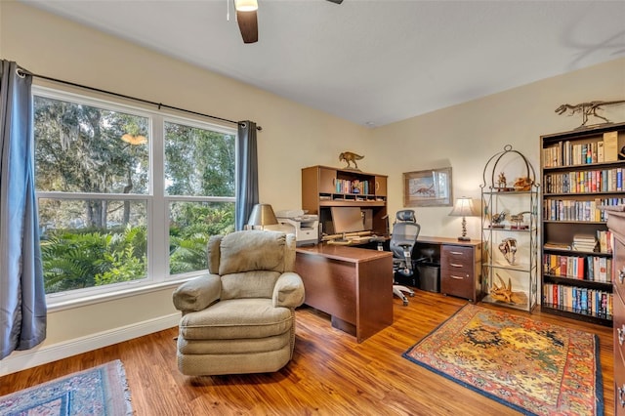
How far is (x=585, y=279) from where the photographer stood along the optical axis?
8.50 ft

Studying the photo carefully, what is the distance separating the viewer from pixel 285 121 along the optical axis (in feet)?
11.4

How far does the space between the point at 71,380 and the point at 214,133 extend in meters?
2.42

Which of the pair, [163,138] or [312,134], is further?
[312,134]

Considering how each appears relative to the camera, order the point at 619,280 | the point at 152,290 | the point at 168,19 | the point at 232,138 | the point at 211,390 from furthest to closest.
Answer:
1. the point at 232,138
2. the point at 152,290
3. the point at 168,19
4. the point at 211,390
5. the point at 619,280

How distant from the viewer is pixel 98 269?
2.27 m

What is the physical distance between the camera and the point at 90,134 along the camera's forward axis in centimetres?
223

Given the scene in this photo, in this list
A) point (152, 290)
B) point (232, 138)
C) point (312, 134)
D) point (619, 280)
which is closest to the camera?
point (619, 280)

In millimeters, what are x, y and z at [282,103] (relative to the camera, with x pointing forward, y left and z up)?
(3453, 399, 1407)

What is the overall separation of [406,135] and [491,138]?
1.23 meters

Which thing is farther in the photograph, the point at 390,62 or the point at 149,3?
the point at 390,62

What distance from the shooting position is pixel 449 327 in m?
2.45

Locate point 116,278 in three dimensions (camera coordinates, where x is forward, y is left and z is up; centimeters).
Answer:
(236, 180, -65)

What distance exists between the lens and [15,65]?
1774mm

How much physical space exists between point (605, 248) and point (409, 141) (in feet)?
8.59

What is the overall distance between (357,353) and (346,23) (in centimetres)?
265

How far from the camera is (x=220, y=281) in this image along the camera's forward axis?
2.12 meters

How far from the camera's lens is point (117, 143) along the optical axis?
7.73ft

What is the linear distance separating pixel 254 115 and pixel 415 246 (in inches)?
117

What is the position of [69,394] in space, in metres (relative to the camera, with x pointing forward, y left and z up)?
(1.61, 1.52, -1.16)

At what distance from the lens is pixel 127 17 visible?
202cm

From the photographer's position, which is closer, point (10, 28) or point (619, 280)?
point (619, 280)

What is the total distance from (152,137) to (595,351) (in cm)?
417
